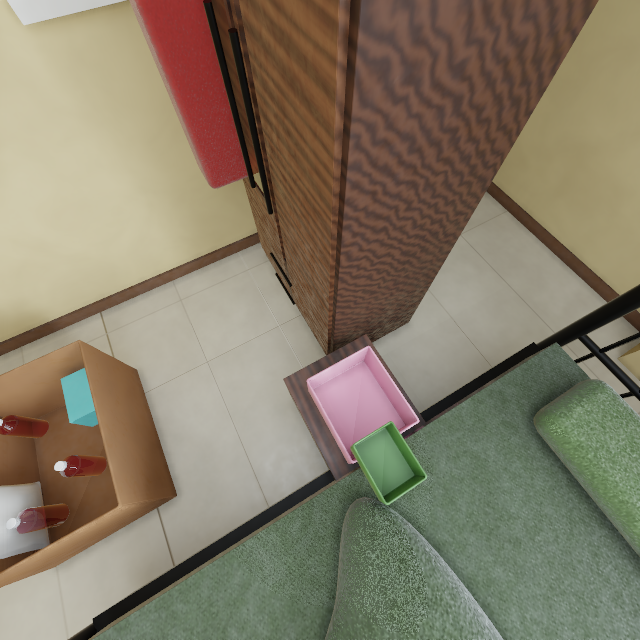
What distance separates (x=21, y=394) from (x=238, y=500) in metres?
1.205

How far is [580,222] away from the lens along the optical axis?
201.2cm

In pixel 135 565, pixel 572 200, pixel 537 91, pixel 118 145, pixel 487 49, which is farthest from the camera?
pixel 572 200

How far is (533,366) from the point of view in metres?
1.306

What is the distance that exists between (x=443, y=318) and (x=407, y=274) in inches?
33.89

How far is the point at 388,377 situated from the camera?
49.06 inches

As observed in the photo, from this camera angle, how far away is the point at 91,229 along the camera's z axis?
1626mm

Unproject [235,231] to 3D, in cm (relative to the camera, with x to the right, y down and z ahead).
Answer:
(-57.8, -60.5, 214.0)

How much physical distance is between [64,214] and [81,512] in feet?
4.878

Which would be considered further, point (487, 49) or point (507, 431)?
point (507, 431)

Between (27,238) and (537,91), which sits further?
(27,238)

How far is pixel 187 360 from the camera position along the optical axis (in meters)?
1.939

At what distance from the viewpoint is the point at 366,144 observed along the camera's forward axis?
2.059 feet

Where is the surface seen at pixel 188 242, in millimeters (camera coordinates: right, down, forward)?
(-846, -499, 2013)

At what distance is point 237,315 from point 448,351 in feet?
4.491

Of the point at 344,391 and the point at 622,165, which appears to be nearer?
the point at 344,391

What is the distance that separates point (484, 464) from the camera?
1.151 meters

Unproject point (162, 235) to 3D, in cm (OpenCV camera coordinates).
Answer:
(-94.2, -50.6, 187.2)

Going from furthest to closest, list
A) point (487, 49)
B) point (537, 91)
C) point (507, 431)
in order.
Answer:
point (507, 431)
point (537, 91)
point (487, 49)

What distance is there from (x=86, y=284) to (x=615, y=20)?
307.2cm

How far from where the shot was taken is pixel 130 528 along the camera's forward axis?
1.568 m

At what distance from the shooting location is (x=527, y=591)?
0.994 m

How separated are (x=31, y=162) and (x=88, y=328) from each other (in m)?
1.085
